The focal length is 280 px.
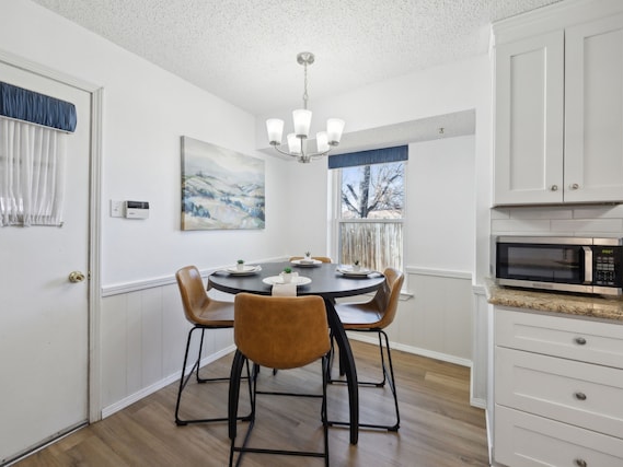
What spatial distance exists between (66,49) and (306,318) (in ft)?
7.00

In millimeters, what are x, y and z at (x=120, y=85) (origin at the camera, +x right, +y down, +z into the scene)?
(-1343, -1039, 1935)

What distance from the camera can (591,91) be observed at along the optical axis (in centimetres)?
150

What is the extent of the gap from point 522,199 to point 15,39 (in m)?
2.93

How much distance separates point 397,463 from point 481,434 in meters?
0.62

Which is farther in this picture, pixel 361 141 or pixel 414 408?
pixel 361 141

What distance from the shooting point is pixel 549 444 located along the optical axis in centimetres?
134

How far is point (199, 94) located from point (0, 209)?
5.58 ft

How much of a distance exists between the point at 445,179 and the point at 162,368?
9.87 feet

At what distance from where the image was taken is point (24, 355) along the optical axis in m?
1.50

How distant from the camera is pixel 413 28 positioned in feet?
5.88

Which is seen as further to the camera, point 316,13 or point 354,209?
point 354,209

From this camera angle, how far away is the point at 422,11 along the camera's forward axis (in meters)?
1.65

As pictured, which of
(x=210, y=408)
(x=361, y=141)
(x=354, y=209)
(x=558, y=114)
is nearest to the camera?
(x=558, y=114)

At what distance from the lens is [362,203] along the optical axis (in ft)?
11.1

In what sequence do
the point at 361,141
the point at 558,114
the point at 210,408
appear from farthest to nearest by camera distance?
the point at 361,141 > the point at 210,408 > the point at 558,114

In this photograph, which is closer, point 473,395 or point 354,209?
point 473,395

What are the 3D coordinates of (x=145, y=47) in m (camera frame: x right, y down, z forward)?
(-1.18, -1.31, 1.95)

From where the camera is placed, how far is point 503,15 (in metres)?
1.68

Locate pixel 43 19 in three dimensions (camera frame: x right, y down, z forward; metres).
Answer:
(-1.53, -1.22, 1.56)

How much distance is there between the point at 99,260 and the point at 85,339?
505 millimetres

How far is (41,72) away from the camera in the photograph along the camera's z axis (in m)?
1.54

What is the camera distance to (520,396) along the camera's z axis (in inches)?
54.6
